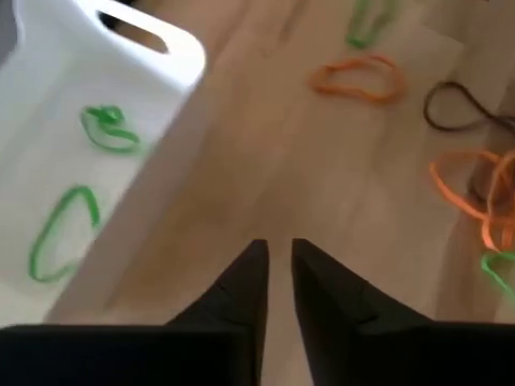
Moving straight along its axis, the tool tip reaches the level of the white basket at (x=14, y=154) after 159 mm.
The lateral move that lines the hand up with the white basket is 190 mm to the left.
